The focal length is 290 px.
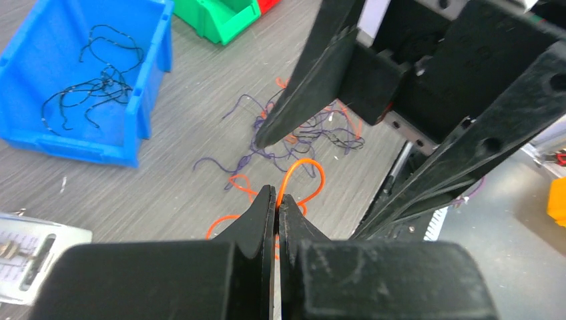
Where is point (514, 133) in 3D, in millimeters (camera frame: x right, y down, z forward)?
(96, -11, 119)

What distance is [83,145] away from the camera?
1.181ft

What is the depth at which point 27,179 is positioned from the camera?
14.79 inches

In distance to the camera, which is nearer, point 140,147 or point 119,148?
point 119,148

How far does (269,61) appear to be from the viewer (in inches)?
22.81

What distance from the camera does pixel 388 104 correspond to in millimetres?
186

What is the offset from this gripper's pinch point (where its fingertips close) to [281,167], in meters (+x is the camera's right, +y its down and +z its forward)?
(0.000, -0.007, 0.340)

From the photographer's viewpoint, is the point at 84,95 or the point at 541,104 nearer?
the point at 541,104

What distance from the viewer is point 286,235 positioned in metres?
0.085

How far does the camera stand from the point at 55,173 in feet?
1.273

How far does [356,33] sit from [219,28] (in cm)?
40.9

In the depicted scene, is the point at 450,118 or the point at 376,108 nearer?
the point at 450,118

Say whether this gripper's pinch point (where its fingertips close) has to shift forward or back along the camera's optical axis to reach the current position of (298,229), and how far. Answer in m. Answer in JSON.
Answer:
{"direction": "back", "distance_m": 0.059}

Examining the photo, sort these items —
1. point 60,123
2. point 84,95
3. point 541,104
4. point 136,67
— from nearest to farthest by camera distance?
1. point 541,104
2. point 60,123
3. point 84,95
4. point 136,67

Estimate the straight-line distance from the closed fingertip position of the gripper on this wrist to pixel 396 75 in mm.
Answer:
101

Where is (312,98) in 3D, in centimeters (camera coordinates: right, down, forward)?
(1.9, -4.0, 18.6)

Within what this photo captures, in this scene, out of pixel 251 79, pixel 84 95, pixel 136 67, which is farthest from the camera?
pixel 251 79

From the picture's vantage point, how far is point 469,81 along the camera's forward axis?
141 millimetres

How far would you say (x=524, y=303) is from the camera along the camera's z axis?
1.679 feet

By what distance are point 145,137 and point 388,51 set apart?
38.1 cm

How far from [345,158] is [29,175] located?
47.9 centimetres

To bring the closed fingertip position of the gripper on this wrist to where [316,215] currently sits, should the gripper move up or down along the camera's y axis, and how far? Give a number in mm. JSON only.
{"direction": "down", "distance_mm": 71}

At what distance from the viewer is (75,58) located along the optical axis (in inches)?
17.45

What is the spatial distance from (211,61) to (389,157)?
0.388 metres

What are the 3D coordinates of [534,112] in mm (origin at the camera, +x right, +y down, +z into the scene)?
(99, -19, 113)

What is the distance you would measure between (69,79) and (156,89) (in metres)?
0.128
